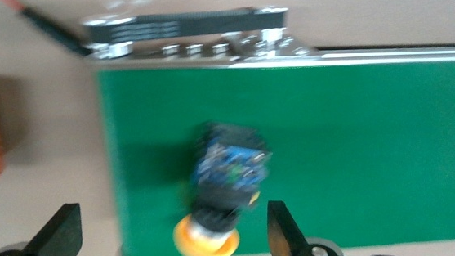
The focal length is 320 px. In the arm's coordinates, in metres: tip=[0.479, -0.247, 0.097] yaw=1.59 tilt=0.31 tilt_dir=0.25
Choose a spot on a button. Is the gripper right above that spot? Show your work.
Button: pixel (220, 204)
Going straight down, the gripper lands at: (175, 162)
Gap right in the picture ≈ 0.027 m
Gap up in the picture ≈ -0.016 m
Picture right, in the arm's axes = (cos(yaw), sin(yaw)) = (cos(1.59), sin(1.59)) = (-0.019, 1.000)
Picture up, in the arm's axes = (-sin(yaw), cos(yaw)) = (-1.000, -0.019)
Move = gap right × picture right + gap up × picture up = 0.027 × (-0.019, 1.000) + (-0.016) × (-1.000, -0.019) = (0.015, 0.027) m
Target = tip + move = (0.479, -0.247) + (0.015, 0.027) = (0.494, -0.220) m
Length of the move = √(0.015² + 0.027²) = 0.031 m
Lined up (within 0.02 m)? 0.031 ≥ 0.02, so no
